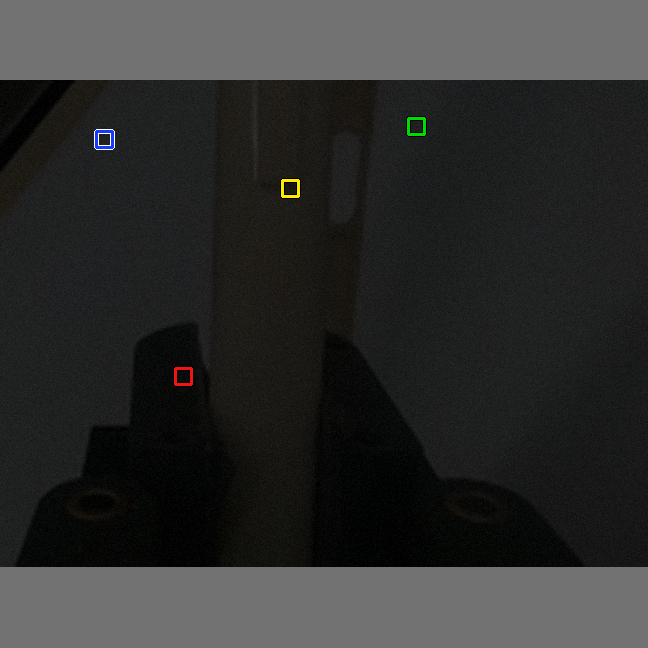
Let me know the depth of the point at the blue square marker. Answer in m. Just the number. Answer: 0.382
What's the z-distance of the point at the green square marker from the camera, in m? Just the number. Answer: 0.271
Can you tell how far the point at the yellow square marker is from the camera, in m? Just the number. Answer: 0.080
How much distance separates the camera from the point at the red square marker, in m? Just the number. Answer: 0.092
